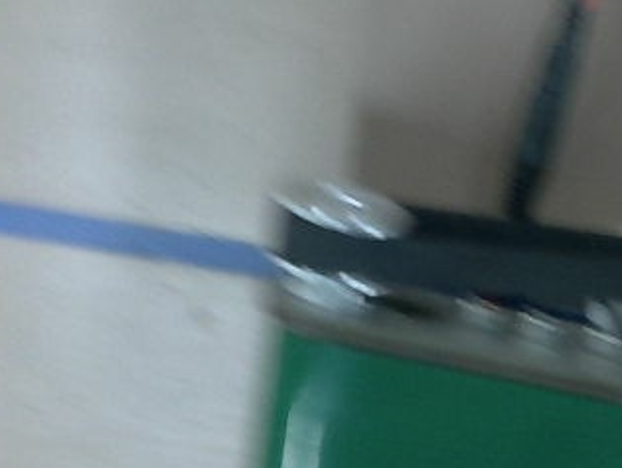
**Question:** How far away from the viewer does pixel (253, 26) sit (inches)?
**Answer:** 9.8

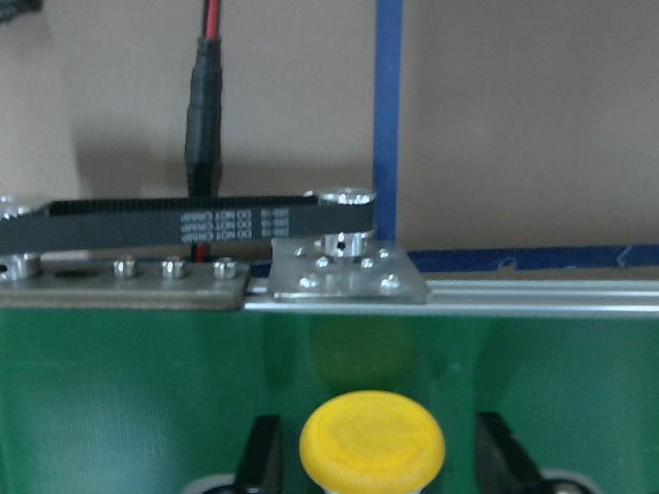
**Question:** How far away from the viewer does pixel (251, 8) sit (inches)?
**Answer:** 7.6

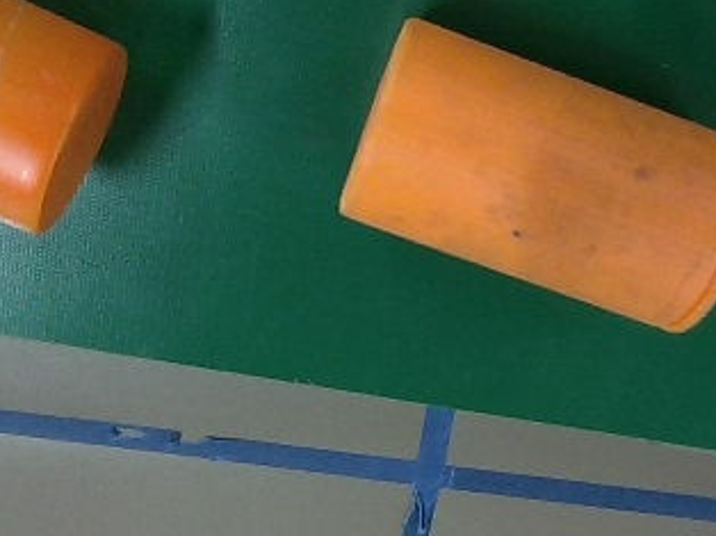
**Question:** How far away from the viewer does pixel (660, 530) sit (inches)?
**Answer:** 14.9

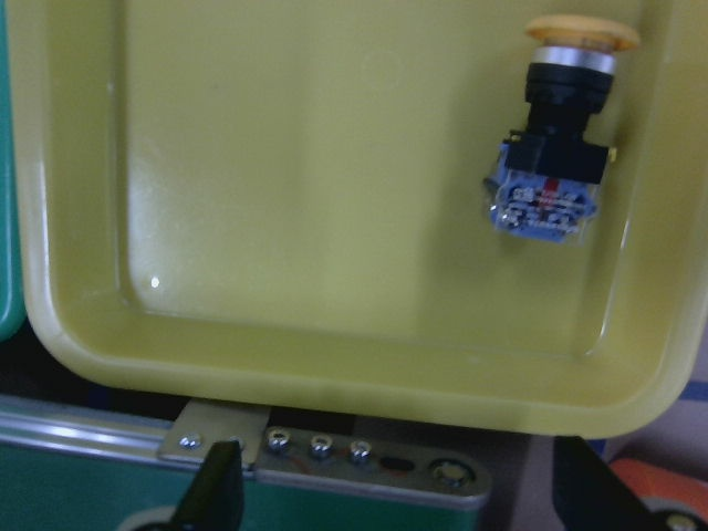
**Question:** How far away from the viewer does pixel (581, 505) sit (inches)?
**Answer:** 5.0

